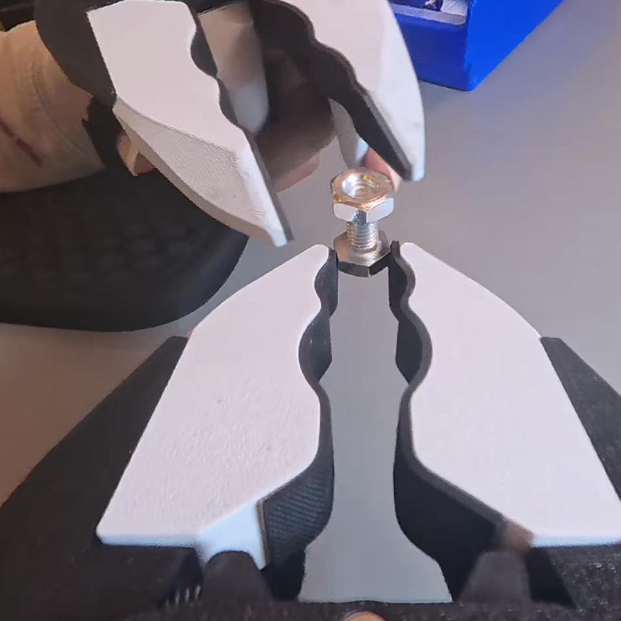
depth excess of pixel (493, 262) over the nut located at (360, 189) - 11.6 centimetres
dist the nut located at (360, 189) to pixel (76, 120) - 22.2 centimetres
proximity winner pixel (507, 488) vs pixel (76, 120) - pixel (507, 488)
